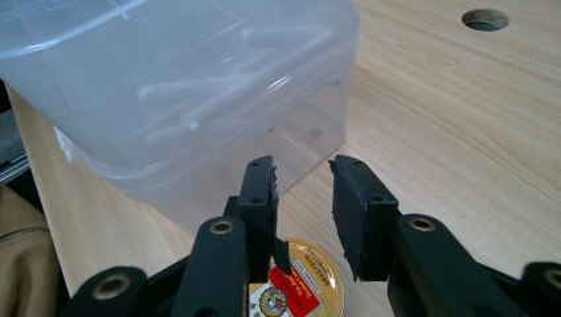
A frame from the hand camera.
depth to the red label located at (298,288) - 7.2 inches.
farther object (the surface at (470,231) | the surface at (539,102)) - The surface at (539,102).
camera-to-surface at (295,180) distance - 9.9 inches.
